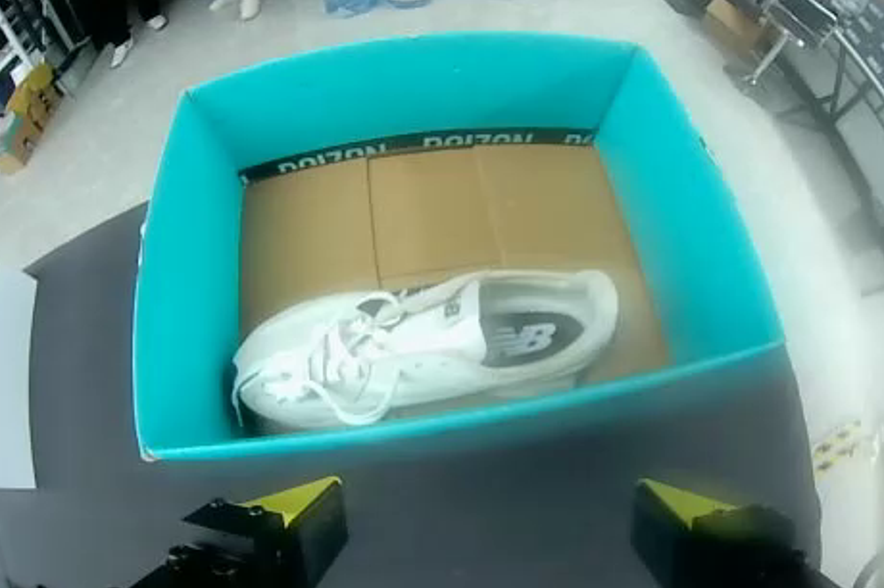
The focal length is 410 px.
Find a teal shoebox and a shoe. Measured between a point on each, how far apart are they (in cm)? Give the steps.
Teal shoebox: pixel (441, 89), depth ≈ 30.8 cm
Shoe: pixel (346, 358), depth ≈ 25.4 cm
Offset in the image plane ≈ 23.8 cm
Depth offset = 30.8 - 25.4 = 5.4 cm
Distance = sqrt(offset in the image plane^2 + depth offset^2) = sqrt(23.8^2 + 5.4^2) = 24.4 cm
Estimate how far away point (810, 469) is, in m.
0.370
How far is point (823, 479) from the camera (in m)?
1.182
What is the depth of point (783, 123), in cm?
168.7
